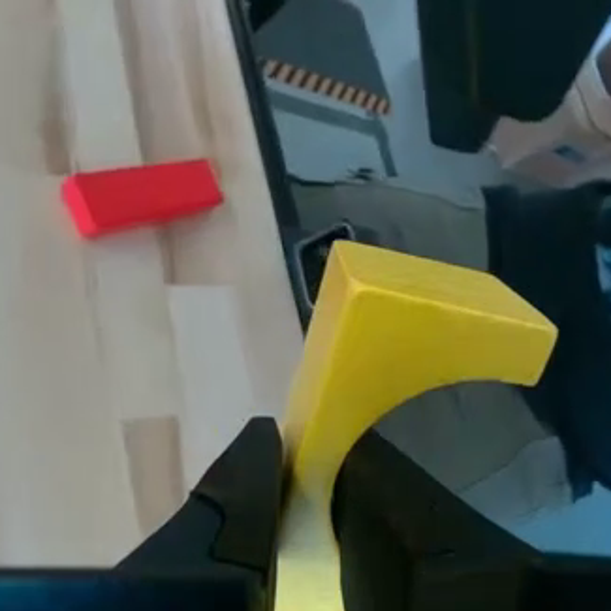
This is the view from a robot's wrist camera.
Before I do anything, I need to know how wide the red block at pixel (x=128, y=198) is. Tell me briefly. roughly 3.1 centimeters
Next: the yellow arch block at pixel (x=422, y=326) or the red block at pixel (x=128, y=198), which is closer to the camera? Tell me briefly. The yellow arch block, it seems.
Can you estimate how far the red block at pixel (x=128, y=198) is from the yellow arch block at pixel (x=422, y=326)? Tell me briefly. Estimated: 25.4 centimeters.
